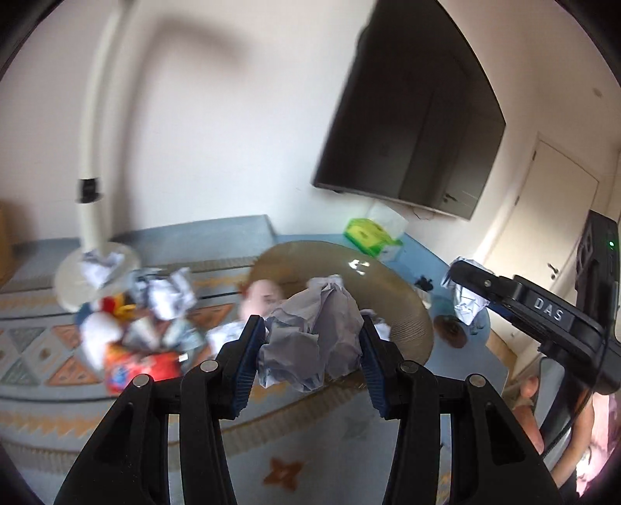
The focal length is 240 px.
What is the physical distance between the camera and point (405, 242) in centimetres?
60.7

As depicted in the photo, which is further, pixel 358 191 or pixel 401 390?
pixel 358 191

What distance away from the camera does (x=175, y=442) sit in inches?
5.71

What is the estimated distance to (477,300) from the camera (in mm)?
148

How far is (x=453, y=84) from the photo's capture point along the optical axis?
383mm

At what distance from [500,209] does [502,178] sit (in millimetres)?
476

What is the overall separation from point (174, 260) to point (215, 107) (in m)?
0.26

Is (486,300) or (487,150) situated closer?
(486,300)

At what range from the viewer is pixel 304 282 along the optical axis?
37.7 cm

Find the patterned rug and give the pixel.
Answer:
[46,342]

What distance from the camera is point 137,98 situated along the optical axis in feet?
0.73

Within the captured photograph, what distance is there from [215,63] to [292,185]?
28.6 cm

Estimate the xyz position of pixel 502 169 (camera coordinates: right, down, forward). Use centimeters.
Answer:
(130.6, -59.9, 111.7)

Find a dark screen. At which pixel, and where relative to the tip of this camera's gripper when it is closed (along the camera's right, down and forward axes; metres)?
[411, 116], offset (0.208, -0.322, 0.255)

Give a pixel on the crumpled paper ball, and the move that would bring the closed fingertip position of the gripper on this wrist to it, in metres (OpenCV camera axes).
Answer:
(310, 336), offset (0.001, -0.003, -0.036)

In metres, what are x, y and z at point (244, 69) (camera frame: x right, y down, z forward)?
(-0.101, -0.302, 0.282)

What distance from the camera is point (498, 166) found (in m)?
1.04

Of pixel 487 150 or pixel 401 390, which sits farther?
pixel 487 150

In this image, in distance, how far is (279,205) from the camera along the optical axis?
48.7cm

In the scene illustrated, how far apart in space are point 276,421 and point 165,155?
0.40 meters
